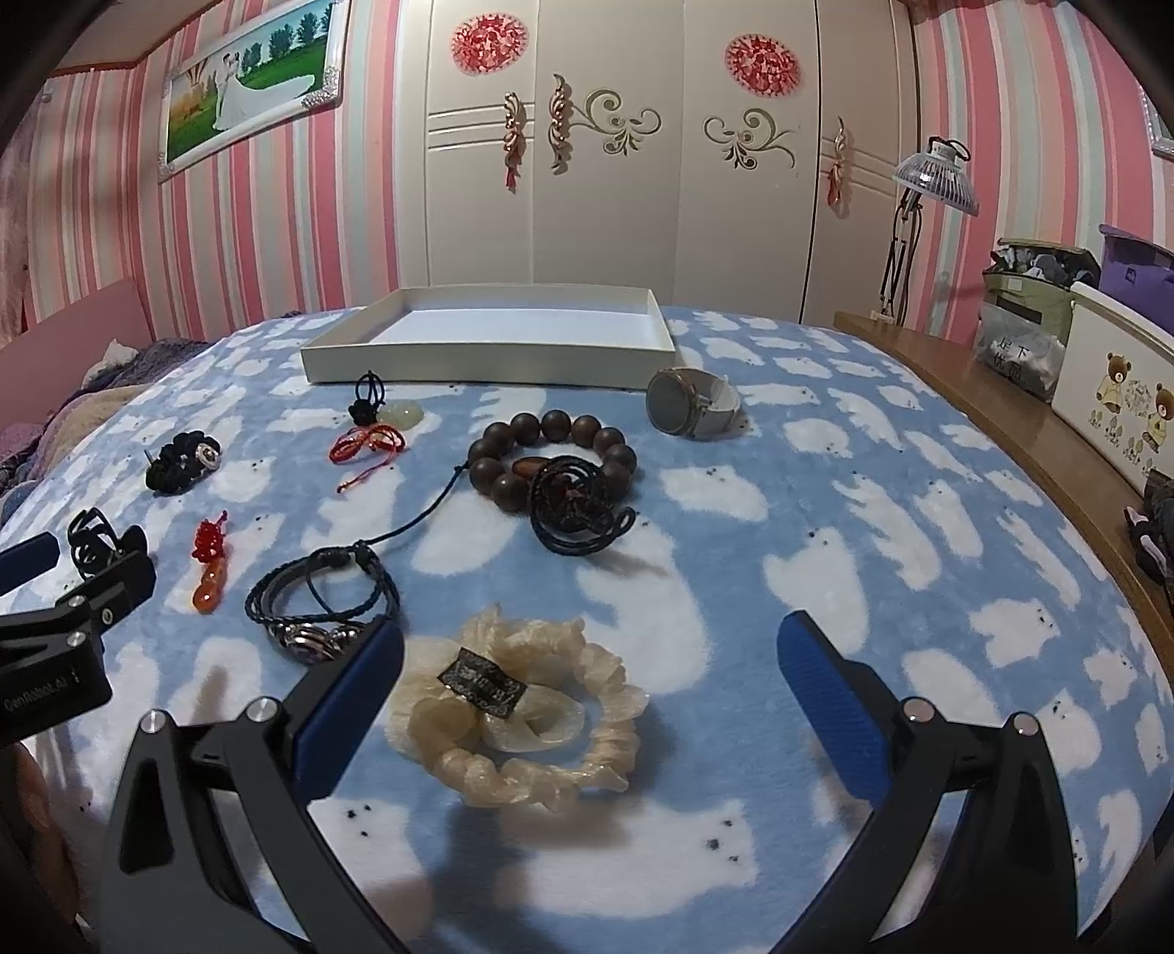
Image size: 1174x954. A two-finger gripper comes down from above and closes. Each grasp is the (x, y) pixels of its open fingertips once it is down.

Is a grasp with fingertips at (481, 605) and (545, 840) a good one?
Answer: Yes

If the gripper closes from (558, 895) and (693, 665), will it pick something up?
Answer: No

